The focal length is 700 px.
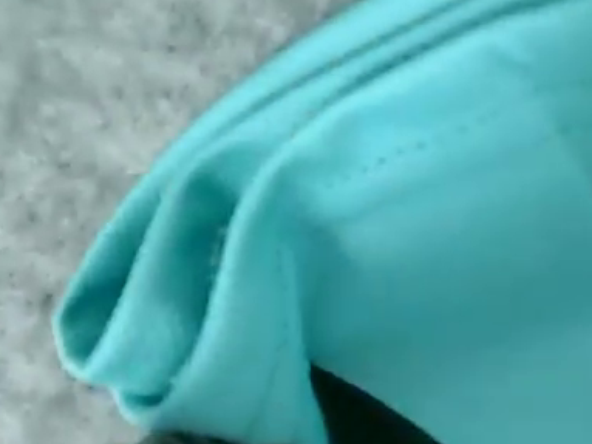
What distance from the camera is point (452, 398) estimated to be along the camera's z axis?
14.0 centimetres

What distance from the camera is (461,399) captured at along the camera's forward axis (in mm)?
140

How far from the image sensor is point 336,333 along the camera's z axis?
0.137m

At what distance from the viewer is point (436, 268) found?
0.131m

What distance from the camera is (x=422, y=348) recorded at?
13.8 centimetres

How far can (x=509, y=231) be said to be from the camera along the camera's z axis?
0.419 ft
